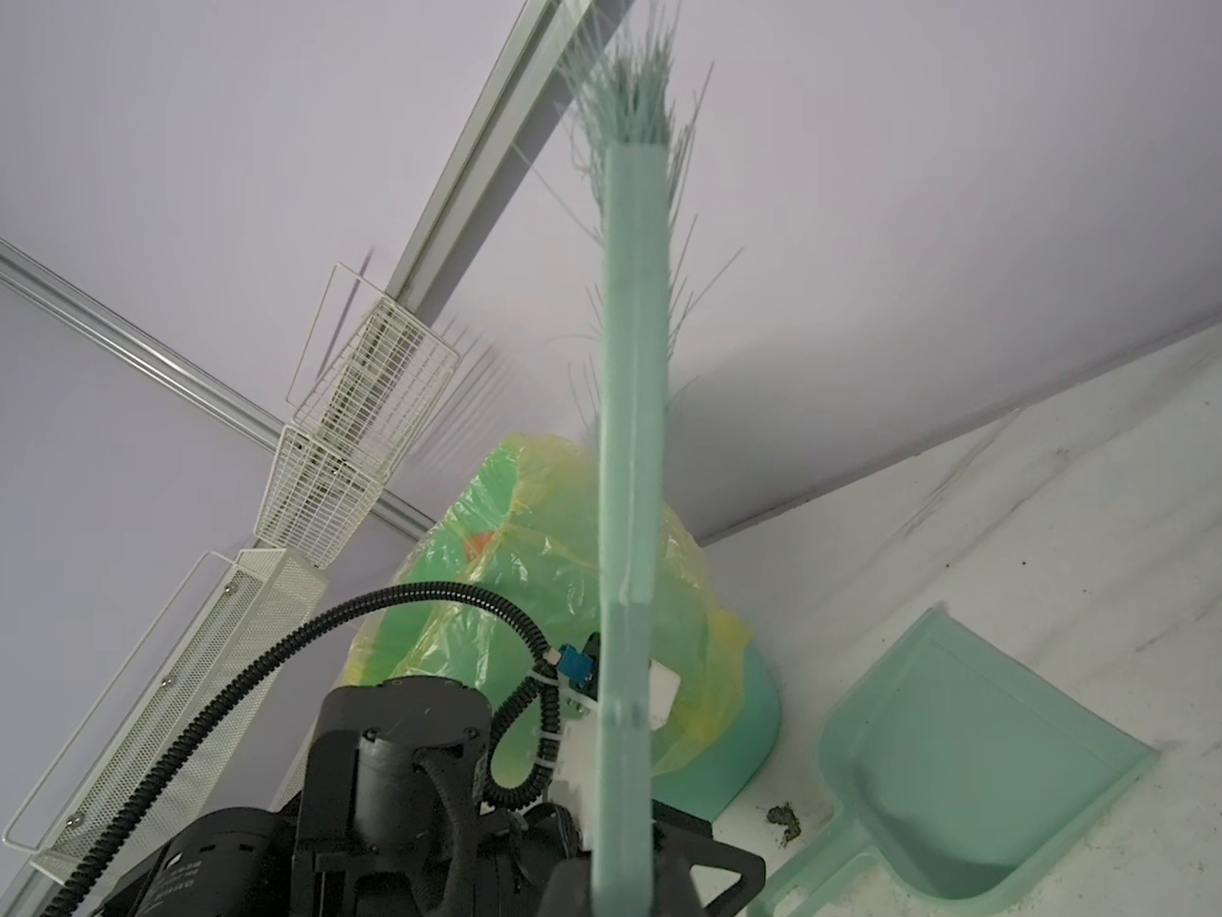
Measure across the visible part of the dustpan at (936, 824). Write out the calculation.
Physical size ≈ 14.7 cm
Endpoints: (828, 719), (1016, 901)
Size in pixels = √((1016 − 828)² + (901 − 719)²) = 262 px
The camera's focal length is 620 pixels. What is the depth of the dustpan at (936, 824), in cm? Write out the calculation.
Distance from the camera = focal length × physical size / size in pixels = 620 × 14.7 / 262 = 34.8 cm
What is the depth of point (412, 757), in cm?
22.8
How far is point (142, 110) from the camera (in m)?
0.502
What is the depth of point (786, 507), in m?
0.631
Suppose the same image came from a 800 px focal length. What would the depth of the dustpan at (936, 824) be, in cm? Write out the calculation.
Distance from the camera = focal length × physical size / size in pixels = 800 × 14.7 / 262 = 44.9 cm
